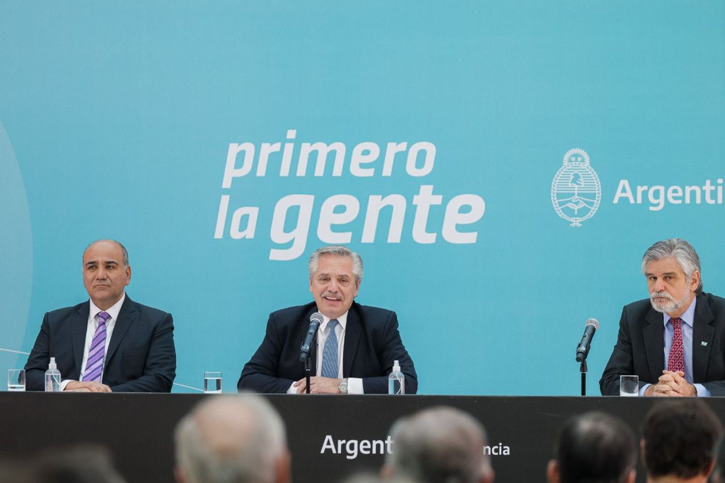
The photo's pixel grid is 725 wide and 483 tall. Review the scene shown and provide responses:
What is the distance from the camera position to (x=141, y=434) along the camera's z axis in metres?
6.52

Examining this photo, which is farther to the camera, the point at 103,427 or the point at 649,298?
the point at 649,298

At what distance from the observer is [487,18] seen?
10086mm

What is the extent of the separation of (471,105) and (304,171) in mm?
1008

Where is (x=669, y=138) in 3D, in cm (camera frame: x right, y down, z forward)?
(169, -57, 988)

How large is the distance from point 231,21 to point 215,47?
18 centimetres

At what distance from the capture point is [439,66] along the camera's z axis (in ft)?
33.1

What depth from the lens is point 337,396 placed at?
661cm

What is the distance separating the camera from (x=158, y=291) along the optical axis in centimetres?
1016

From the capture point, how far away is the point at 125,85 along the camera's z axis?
1027 centimetres

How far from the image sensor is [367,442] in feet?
21.5

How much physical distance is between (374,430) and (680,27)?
4.26 metres

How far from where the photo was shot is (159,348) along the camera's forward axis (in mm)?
8578

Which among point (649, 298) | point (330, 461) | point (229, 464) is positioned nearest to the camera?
point (229, 464)

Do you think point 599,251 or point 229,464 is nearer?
point 229,464

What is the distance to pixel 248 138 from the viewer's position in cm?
1012

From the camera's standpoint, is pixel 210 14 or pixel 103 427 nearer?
pixel 103 427

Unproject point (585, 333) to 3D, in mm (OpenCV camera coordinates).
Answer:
(860, 357, 6926)

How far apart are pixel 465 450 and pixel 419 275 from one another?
276 inches

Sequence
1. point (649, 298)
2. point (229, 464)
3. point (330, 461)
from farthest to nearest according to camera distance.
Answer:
1. point (649, 298)
2. point (330, 461)
3. point (229, 464)

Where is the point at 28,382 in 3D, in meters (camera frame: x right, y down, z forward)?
(-1.58, 0.67, 8.48)

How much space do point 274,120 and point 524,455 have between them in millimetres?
4072

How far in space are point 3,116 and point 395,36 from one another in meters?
2.29
